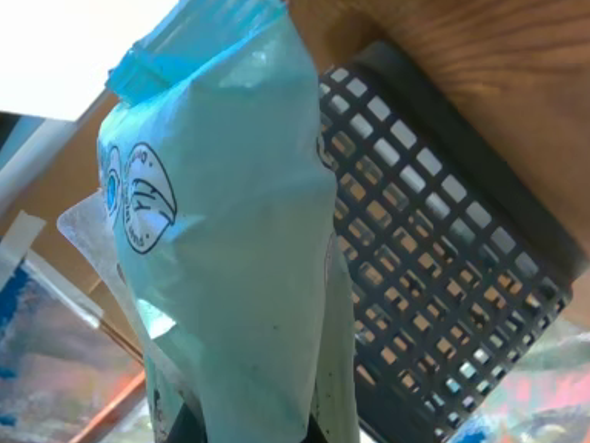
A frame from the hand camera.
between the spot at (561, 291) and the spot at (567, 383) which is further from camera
Farther: the spot at (567, 383)
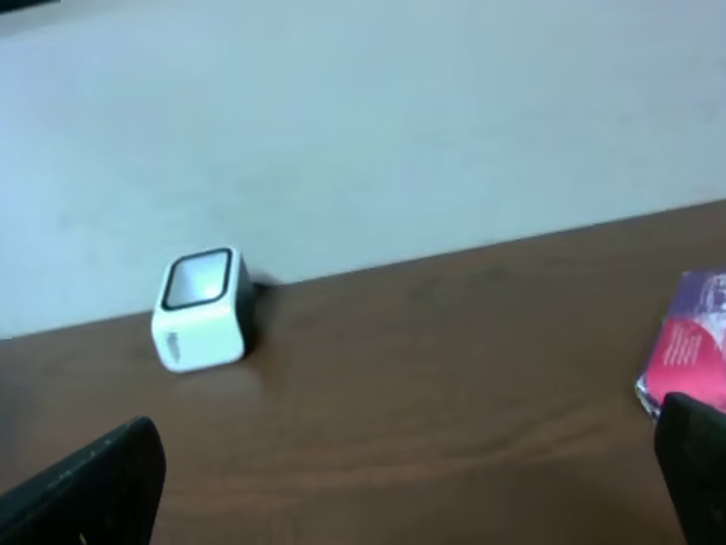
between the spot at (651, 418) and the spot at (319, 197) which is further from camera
Farther: the spot at (319, 197)
